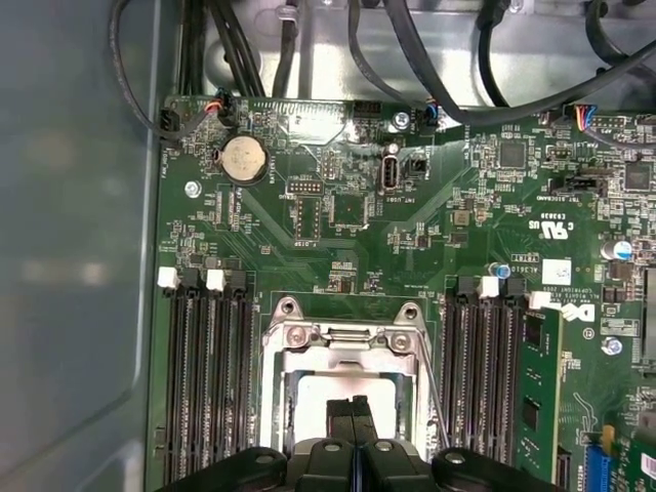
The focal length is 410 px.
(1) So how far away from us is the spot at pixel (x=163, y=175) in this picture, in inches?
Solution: 7.4
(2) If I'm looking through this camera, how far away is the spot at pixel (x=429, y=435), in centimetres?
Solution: 18.2
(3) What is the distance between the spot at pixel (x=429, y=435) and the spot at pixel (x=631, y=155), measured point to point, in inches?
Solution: 6.2
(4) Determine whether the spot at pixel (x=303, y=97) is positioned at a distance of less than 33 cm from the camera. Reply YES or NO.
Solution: YES
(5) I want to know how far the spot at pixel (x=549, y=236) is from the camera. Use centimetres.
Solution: 18.5
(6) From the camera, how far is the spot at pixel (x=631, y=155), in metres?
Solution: 0.185
